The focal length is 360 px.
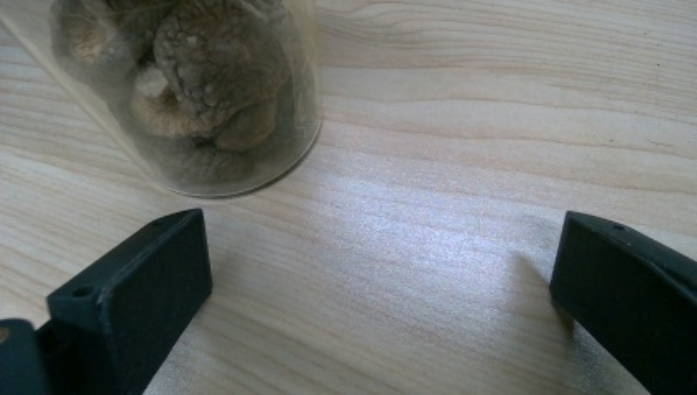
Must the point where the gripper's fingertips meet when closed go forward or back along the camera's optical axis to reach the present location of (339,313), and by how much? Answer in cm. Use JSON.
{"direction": "back", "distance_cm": 2.0}

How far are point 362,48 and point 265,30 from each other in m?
0.070

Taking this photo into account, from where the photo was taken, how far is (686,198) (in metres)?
0.108

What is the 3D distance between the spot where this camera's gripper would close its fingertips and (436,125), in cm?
3.8

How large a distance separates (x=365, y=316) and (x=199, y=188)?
0.059m

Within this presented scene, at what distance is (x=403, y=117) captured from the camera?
12.3 cm

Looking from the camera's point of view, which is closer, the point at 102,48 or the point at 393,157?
the point at 102,48

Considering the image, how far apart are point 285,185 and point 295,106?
0.084 feet

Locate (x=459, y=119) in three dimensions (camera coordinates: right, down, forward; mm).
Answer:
(38, -27, 123)

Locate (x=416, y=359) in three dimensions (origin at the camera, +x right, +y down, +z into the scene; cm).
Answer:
(1.7, 4.0, 8.8)

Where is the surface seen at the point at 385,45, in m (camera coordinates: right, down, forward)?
(0.015, -0.059, 0.139)

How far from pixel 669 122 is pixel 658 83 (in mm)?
19

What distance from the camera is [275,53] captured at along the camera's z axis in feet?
0.265

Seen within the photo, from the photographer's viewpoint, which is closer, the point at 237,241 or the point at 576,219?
the point at 576,219

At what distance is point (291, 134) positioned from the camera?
0.336 feet

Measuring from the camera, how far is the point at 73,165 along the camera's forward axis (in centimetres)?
11.4

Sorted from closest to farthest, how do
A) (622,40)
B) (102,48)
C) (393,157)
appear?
(102,48), (393,157), (622,40)

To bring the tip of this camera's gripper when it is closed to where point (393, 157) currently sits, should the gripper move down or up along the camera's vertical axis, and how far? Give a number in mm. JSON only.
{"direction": "up", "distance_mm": 19}

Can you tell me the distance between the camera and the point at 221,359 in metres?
0.088

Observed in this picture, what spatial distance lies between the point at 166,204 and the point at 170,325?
5.0cm

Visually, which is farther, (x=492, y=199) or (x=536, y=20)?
(x=536, y=20)

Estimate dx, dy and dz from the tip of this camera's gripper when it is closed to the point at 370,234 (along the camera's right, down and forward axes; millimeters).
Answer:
(-2, 4, -9)

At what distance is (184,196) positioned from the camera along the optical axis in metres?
0.109

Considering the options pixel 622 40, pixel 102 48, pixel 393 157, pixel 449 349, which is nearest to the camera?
pixel 102 48

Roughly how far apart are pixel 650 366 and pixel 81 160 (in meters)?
0.154

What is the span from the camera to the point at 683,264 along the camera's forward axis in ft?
0.198

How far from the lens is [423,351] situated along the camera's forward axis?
89mm
